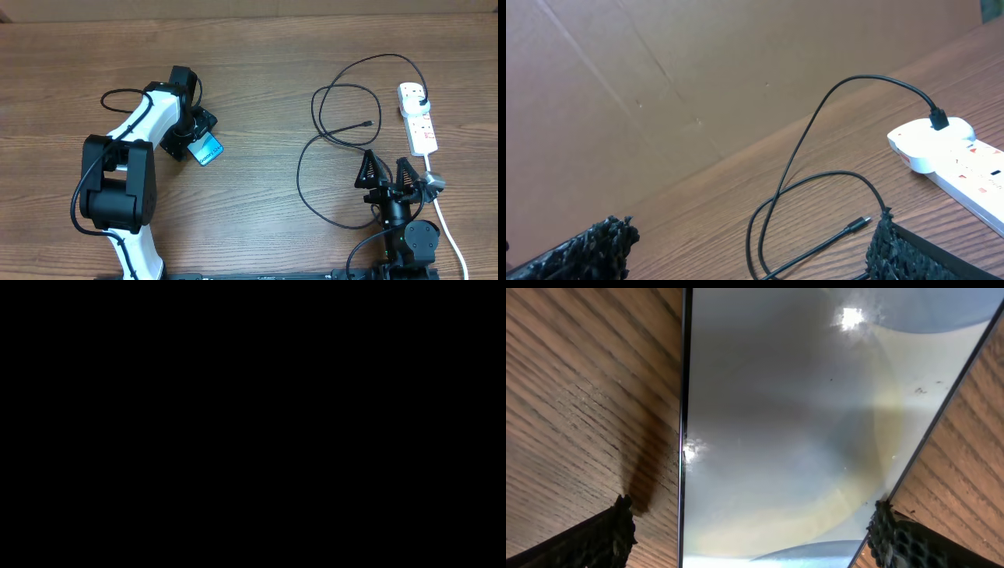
Query: Check the distance from my fingertips to the black plug at (938, 120).
Result: 271 millimetres
Query: Tell me whether the socket at (965, 165) sits left of the fingers. (yes/no)
Result: no
Query: remaining TCP advance to the socket at (965, 165)?
Result: 155 millimetres
